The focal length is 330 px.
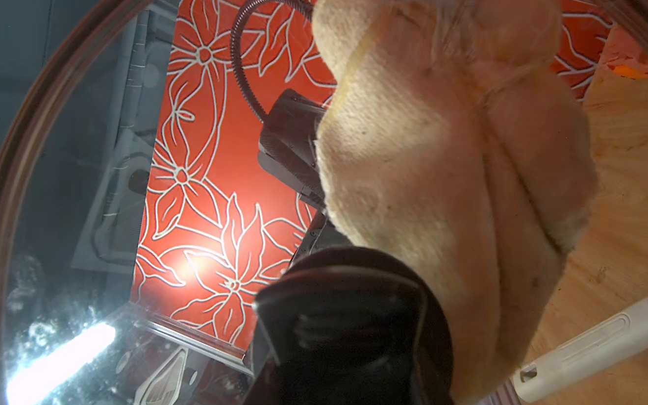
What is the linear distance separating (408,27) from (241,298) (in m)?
0.909

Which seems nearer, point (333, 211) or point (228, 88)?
point (333, 211)

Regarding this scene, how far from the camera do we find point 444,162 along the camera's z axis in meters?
0.108

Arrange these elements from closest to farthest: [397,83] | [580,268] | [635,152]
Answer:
[397,83], [635,152], [580,268]

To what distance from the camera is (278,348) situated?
0.082 m

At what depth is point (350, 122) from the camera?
11.6cm

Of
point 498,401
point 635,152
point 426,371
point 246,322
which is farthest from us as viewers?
point 246,322

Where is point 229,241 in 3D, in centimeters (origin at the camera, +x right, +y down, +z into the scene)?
(-24.7, 9.1, 90.5)

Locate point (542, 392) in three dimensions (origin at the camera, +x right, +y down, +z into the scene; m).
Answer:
(0.236, 0.189, 0.356)

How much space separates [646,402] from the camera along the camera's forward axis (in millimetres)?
356

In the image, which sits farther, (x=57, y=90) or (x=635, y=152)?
(x=635, y=152)

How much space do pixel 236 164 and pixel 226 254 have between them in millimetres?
230

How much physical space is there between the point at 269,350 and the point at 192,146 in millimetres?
865

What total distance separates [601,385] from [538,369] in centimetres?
14.8

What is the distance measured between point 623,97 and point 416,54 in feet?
2.025

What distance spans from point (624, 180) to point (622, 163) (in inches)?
1.13

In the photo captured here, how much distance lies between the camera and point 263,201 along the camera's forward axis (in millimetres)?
857

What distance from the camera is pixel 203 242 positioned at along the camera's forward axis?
3.031ft

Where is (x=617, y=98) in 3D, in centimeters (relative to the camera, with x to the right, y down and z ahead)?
(50.0, -16.4, 50.9)

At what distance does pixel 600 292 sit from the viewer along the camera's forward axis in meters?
0.456

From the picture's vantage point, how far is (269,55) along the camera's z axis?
30.48 inches

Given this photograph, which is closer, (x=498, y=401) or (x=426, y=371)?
(x=426, y=371)

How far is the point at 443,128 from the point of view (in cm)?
10.4
